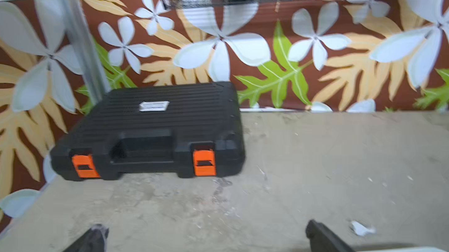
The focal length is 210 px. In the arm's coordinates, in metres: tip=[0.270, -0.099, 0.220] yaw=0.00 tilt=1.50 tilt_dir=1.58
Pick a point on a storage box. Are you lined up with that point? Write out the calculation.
Storage box: at (172, 129)
Where the gripper would land if it went straight down: below the picture
Offset right in the picture ~ -0.079 m
Offset up in the picture ~ 0.279 m
Picture right, in the arm's axes = (cos(yaw), sin(yaw)) = (cos(0.00), sin(0.00)) = (1.000, 0.000)
Picture up, in the arm's axes = (-sin(yaw), cos(yaw)) = (0.000, 1.000)
Move = offset right * picture right + offset up * picture up = -0.079 * (1.000, 0.000) + 0.279 * (0.000, 1.000) = (-0.079, 0.279) m
Target = tip + move = (0.270, -0.099) + (-0.079, 0.279) = (0.191, 0.180) m
Length of the move = sqrt((-0.079)**2 + 0.279**2) = 0.290 m
Lined up (within 0.02 m)? 0.290 >= 0.02, so no
